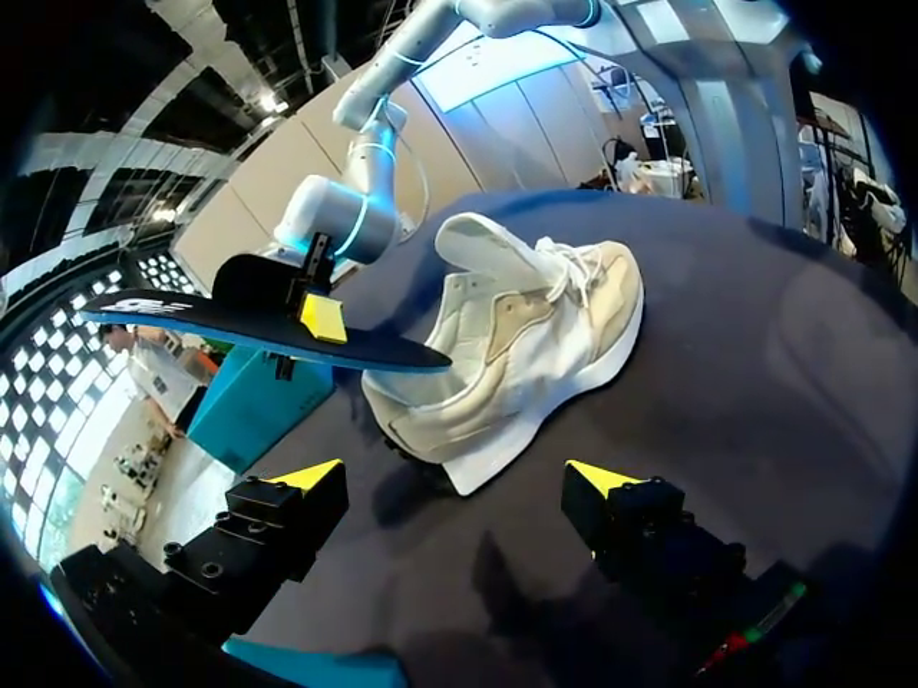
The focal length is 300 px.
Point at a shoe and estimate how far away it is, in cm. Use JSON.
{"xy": [537, 326], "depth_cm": 19.7}
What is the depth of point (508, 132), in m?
1.905
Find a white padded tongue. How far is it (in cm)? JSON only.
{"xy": [474, 242], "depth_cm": 20.1}
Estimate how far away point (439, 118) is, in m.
1.727
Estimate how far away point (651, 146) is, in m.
1.706
